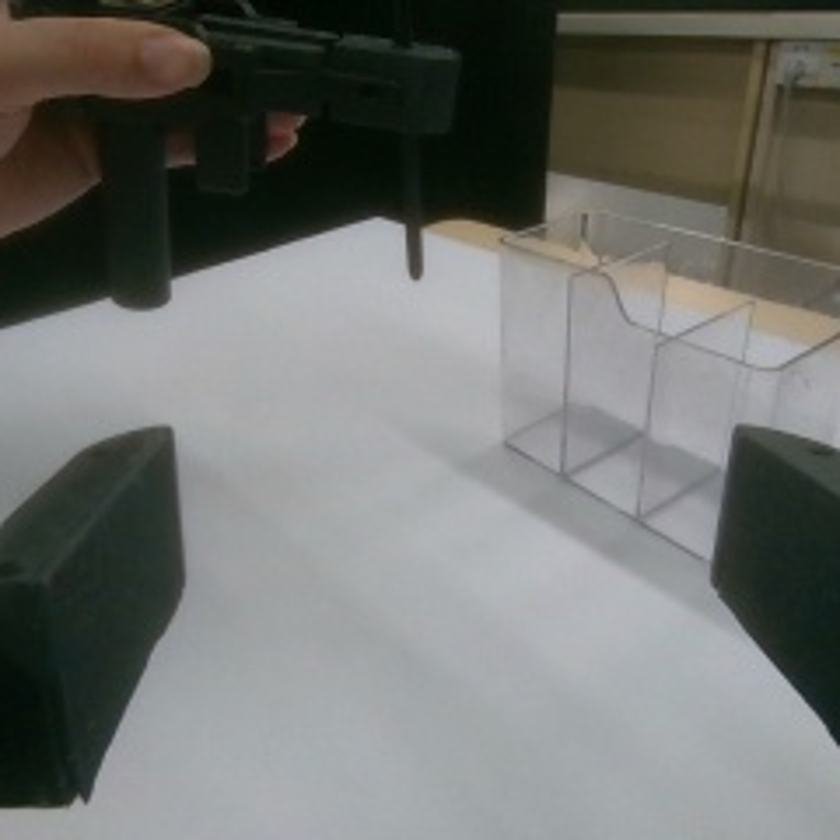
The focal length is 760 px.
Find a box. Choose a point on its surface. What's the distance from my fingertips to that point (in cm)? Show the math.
Where the fingertips would meet: pixel (440, 478), depth ≈ 11.2 cm
Box: pixel (670, 351), depth ≈ 26.7 cm
Ahead = object depth - fingertip depth = 26.7 - 11.2 = 15.5 cm
Right of the fingertips ≈ 9.4 cm
Down from the fingertips ≈ -3.3 cm
Total distance = √(ahead² + right² + down²) = √(15.5² + 9.4² + (-3.3)²) = 18.4 cm
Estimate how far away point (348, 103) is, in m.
0.253
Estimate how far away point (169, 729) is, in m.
0.244
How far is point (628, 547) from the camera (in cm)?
30.2
